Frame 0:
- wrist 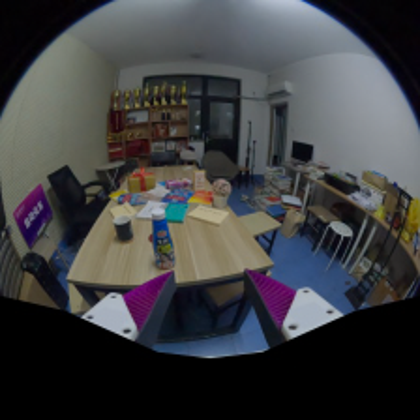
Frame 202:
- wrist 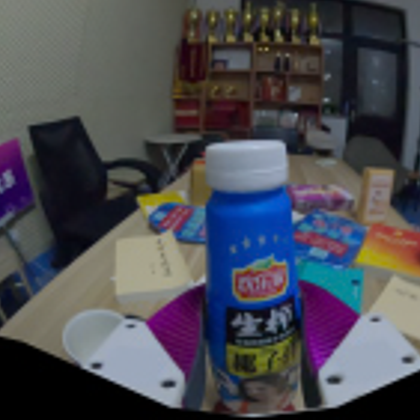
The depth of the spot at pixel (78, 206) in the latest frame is five feet.
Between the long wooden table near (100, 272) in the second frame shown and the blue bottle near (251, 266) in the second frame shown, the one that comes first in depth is the blue bottle.
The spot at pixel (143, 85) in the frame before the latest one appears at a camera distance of nine feet.
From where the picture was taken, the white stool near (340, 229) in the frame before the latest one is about four feet away.
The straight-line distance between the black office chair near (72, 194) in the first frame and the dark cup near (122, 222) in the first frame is five feet.
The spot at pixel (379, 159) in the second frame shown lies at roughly seven feet from the camera.
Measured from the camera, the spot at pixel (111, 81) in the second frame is six feet away.
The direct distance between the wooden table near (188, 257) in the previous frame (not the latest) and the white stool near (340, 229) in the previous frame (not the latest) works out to six feet.
